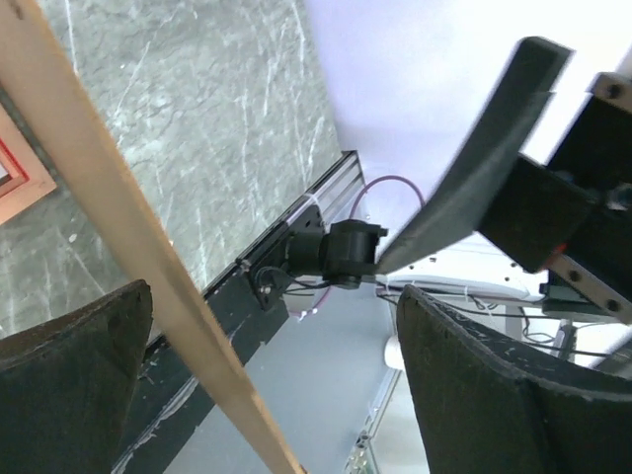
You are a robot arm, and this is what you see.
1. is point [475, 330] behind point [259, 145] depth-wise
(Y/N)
N.
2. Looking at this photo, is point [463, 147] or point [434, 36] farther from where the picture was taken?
Point [434, 36] is further.
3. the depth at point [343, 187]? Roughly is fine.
Point [343, 187] sits about 793 mm away.
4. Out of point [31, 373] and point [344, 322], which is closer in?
Point [31, 373] sits closer.
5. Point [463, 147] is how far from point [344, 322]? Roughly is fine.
Around 635 mm, point to point.
